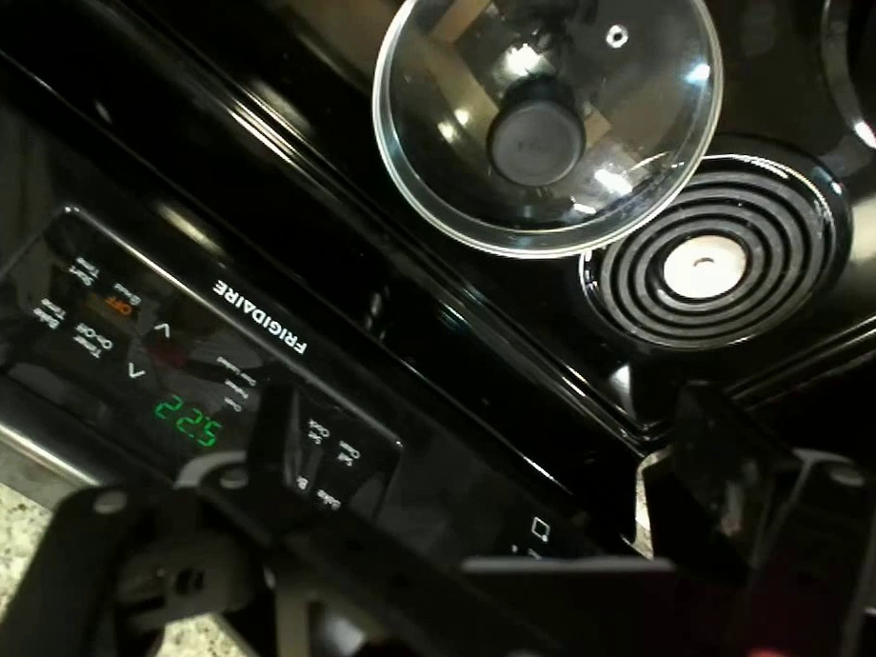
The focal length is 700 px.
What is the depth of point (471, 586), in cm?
9.2
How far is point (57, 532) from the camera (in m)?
0.101
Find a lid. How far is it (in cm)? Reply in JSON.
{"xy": [547, 96], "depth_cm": 38.3}
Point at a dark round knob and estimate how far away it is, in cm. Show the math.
Position in the image: (534, 144)
Edge pixels: (497, 117), (573, 166)
Size in pixels = sqrt((573 - 497)^2 + (166 - 117)^2) = 90 px
True size: about 5.1 cm
Depth = focal length * true size / size in pixels = 700 * 5.1 / 90 = 39.7 cm
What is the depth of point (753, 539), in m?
0.129
